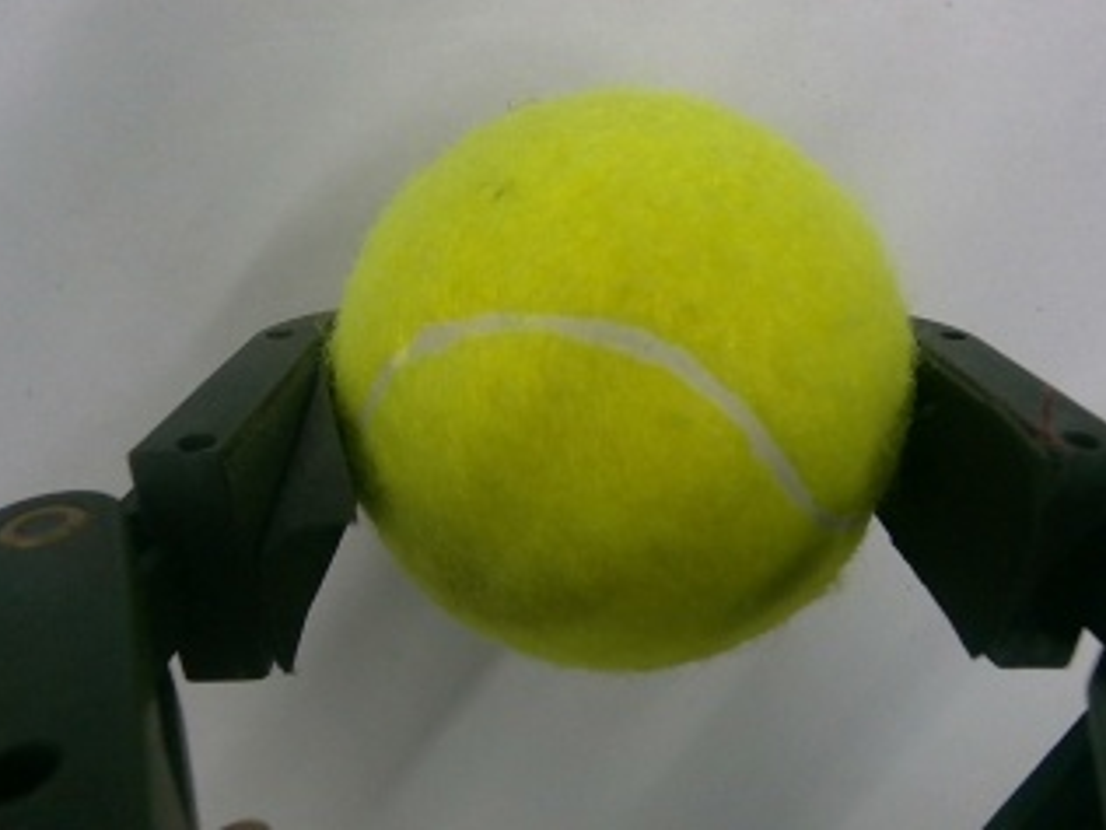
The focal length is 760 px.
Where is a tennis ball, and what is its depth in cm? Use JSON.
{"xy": [621, 348], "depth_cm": 7.2}
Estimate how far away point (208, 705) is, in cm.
13.3
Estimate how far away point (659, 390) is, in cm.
7.3
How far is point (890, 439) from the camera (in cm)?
9.0
